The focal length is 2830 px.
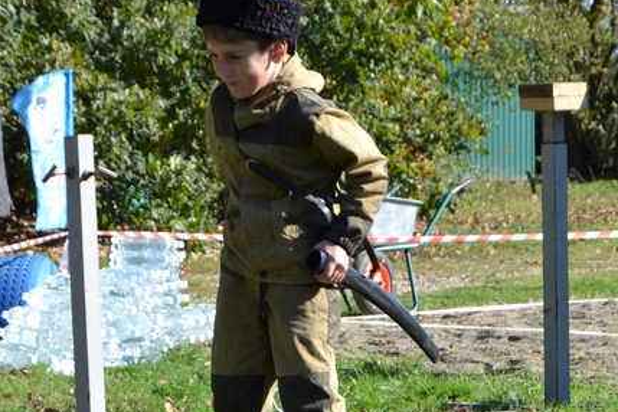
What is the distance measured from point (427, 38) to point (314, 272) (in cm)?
2364

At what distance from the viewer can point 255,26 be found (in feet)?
26.3

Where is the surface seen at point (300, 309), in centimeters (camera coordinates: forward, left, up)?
(805, 2, -29)

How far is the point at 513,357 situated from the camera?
15174 mm

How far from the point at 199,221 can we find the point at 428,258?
3.68 m

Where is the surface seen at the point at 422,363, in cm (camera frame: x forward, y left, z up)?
(1475, -59, -82)

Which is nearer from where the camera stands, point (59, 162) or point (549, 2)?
point (59, 162)

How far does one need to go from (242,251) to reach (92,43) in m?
18.2

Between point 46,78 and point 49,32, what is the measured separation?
1051 cm

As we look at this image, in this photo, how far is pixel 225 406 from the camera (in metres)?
8.40

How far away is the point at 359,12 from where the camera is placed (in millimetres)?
29267

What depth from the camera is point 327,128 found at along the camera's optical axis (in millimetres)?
7936

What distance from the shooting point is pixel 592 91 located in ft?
186

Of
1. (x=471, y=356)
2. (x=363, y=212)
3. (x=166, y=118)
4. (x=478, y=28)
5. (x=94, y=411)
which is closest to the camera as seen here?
(x=363, y=212)

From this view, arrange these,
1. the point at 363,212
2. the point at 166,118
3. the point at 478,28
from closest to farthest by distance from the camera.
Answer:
the point at 363,212 < the point at 166,118 < the point at 478,28

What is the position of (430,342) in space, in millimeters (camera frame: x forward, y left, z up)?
(10245, -437, -492)

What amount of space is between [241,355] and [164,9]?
59.9 feet

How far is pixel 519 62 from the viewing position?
49.0 m

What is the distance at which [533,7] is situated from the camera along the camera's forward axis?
171ft

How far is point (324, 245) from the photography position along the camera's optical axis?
25.8ft

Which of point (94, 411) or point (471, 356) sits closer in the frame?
point (94, 411)

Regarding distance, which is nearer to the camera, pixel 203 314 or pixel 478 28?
pixel 203 314

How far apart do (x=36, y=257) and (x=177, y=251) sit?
1826 millimetres
